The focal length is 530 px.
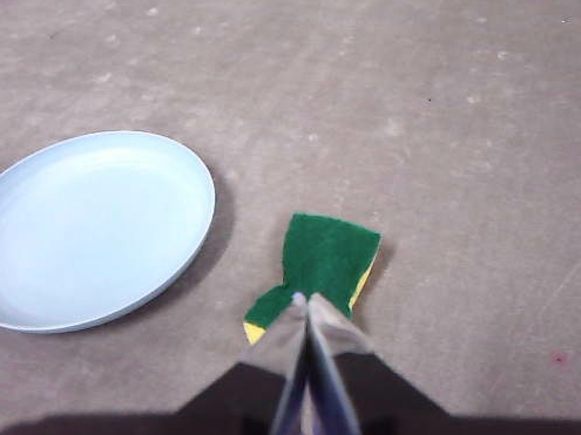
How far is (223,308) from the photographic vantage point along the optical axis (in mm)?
376

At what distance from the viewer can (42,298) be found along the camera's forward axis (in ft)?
1.277

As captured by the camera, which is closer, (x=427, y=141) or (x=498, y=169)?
(x=498, y=169)

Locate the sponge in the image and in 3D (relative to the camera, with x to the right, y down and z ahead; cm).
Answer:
(323, 264), at (2.2, 3.1, 34.9)

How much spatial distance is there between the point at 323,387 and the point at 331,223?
0.268m

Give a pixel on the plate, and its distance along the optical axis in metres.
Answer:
[82, 226], 0.432 metres

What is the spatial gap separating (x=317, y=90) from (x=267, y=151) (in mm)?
98

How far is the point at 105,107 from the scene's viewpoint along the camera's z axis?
0.542 m

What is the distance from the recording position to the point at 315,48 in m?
0.579

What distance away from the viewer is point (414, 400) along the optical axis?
8.4cm

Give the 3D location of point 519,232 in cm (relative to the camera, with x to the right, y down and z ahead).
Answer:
(17.1, 1.1, 39.2)

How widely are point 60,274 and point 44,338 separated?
4.9cm

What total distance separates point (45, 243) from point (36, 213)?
3.5 cm

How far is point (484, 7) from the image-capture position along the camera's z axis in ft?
1.977

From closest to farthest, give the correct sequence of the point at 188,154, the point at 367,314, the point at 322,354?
the point at 322,354 < the point at 367,314 < the point at 188,154

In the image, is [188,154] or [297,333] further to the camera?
[188,154]

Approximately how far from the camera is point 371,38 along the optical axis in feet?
1.915

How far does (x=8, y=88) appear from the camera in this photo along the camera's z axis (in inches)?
22.72

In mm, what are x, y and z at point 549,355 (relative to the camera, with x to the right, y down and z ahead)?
(163, 87, 329)
